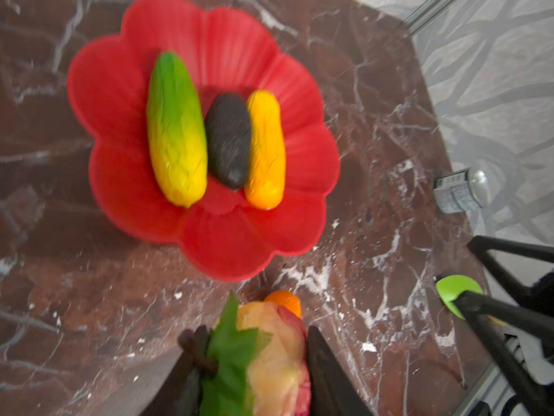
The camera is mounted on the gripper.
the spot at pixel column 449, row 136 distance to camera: 24 in.
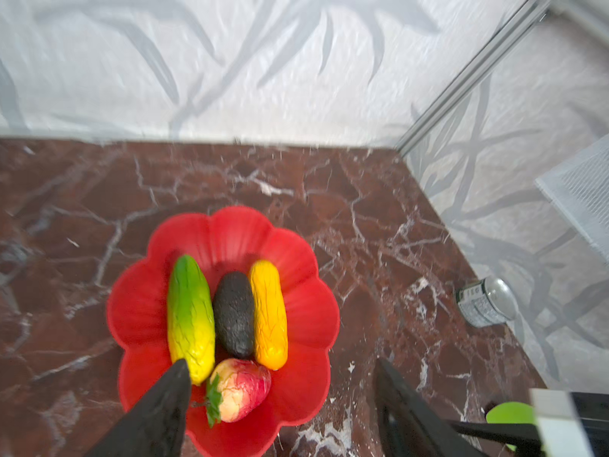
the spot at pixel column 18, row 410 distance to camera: 8 in.
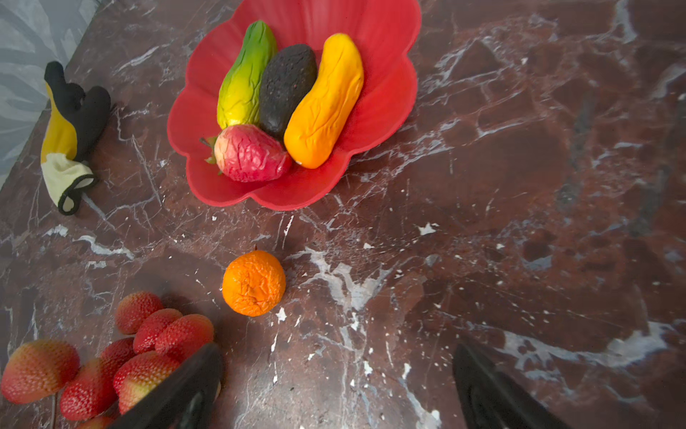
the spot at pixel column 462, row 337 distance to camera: 7 in.
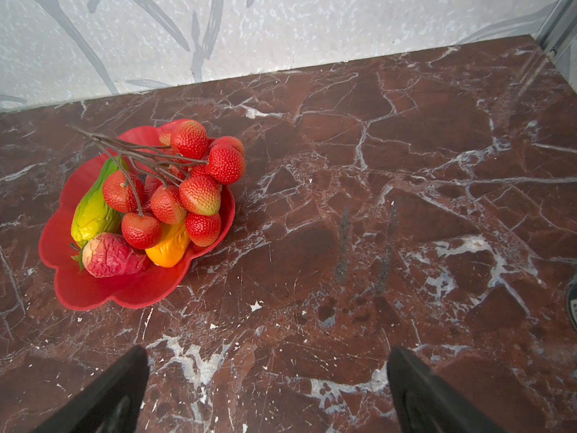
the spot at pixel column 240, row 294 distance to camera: 11 in.
